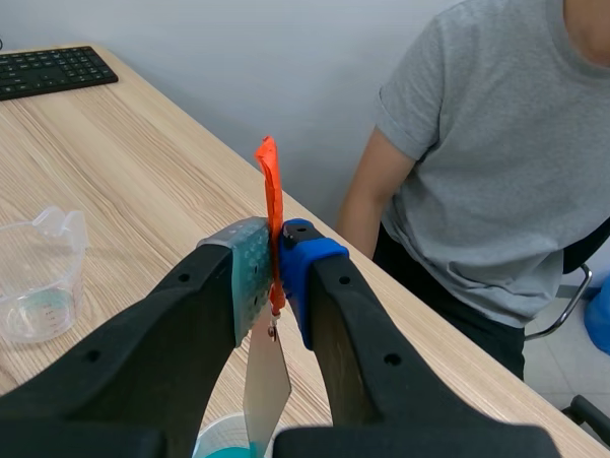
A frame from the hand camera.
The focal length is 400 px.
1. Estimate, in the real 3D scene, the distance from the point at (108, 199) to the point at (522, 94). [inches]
23.8 inches.
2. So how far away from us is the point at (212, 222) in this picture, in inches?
21.4 inches.
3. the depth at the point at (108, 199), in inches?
21.0 inches.
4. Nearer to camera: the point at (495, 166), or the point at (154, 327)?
The point at (154, 327).
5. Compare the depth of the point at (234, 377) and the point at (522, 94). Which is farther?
The point at (522, 94).
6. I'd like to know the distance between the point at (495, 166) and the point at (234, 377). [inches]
20.3 inches.
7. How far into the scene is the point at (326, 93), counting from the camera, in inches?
36.5 inches.
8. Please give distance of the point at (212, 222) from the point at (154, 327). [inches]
19.0 inches.
